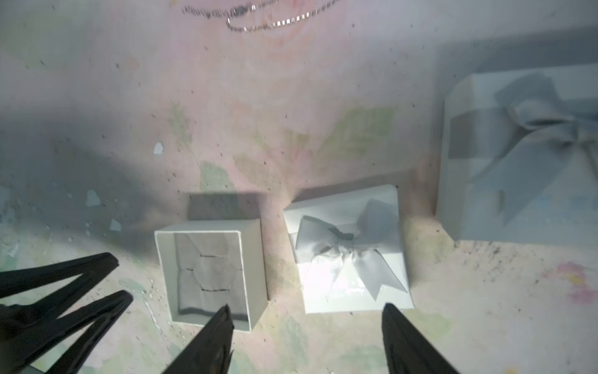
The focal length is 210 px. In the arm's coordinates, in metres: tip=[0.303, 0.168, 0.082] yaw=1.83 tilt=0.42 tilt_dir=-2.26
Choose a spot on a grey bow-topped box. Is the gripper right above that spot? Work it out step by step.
Grey bow-topped box: pixel (518, 191)
Spot straight below the gripper: (322, 262)
Gap right in the image ≈ 0.097 m
Gap up in the image ≈ 0.051 m
Image right, in the arm's axes = (cos(yaw), sin(yaw)) = (cos(1.83), sin(1.83)) = (-0.256, 0.967)
Image up, in the arm's axes = (-sin(yaw), cos(yaw)) = (-0.967, -0.256)
Move = gap right × image right + gap up × image up = 0.097 × (-0.256, 0.967) + 0.051 × (-0.967, -0.256) = (-0.074, 0.081) m
Target = tip + move = (0.303, 0.168) + (-0.074, 0.081) = (0.229, 0.249) m
Distance to move = √((-0.074)² + 0.081²) = 0.110 m
Lined up (within 0.02 m)? 0.110 ≥ 0.02, so no
